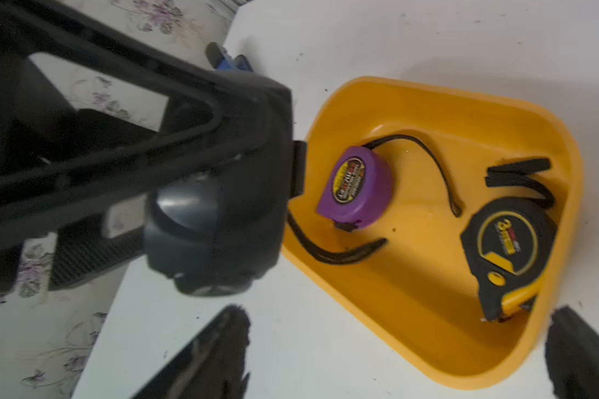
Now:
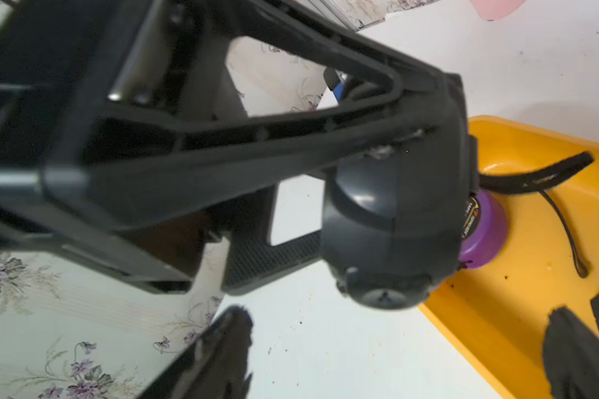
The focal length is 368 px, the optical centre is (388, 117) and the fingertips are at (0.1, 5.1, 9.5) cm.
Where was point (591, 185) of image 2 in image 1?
[462, 131]
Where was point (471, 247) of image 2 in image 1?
[357, 207]
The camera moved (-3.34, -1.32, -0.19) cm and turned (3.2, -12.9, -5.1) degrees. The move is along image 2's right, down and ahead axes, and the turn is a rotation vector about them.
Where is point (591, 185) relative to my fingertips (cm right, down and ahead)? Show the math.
Match in image 1: (462, 131)
Lens distortion: small
Without the rotation = (462, 131) rotated by (-3.2, 12.9, 5.1) degrees = (552, 164)
Shift in x = 552 - 591 = -39 px
Pixels from centre = 552 - 388 = 164 px
Depth = (focal length × move right - pixels from centre × move ahead) / shift = (368 × (-3.34) - 164 × (-0.19)) / (-39) = (-1229.12 - (-31.16)) / (-39) = -1197.96 / (-39) = 30.7 cm
Right of the camera ≈ 16.8 cm
Down from the camera ≈ 5.3 cm
From the fingertips = (right, down, depth) - fingertips = (16.8, 5.3, 30.7) - (0.1, 5.1, 9.5) = (16.7, 0.2, 21.2) cm
Between the fingers? no
